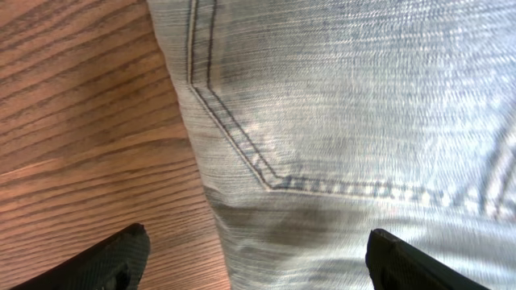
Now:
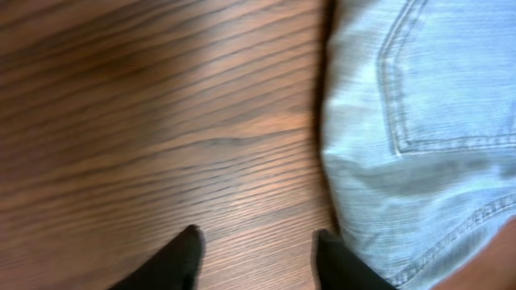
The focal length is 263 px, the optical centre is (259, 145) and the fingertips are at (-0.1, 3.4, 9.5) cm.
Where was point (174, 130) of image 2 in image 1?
[115, 132]
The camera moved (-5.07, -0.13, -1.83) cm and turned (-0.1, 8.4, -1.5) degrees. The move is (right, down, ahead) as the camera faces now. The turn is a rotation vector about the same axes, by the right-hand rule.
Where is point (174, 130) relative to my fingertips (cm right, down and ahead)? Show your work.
In image 1: (115, 132)
Lens distortion: small
With the camera's turn undone = (115, 132) rotated by (0.1, -8.4, 1.5) degrees = (61, 126)
Parallax in x = 61 - 174 = -113 px
Pixels from centre = 61 - 259 = -198 px
Depth = (focal length * move right - pixels from centre * move ahead) / parallax = (263 * (-5.07) - (-198) * (-1.83)) / (-113) = (-1333.41 - 362.34) / (-113) = -1695.75 / (-113) = 15.0 cm
Right of the camera = (x - centre x) * depth / focal length = (174 - 259) * 15.0 / 263 = -4.8 cm
Down from the camera = (y - centre y) * depth / focal length = (130 - 145) * 15.0 / 263 = -0.9 cm
Offset = (right, down, depth) - fingertips = (-4.8, -0.9, 15.0) - (-0.1, 3.4, 9.5) = (-4.7, -4.3, 5.5) cm
Is that point where the fingertips would close? no
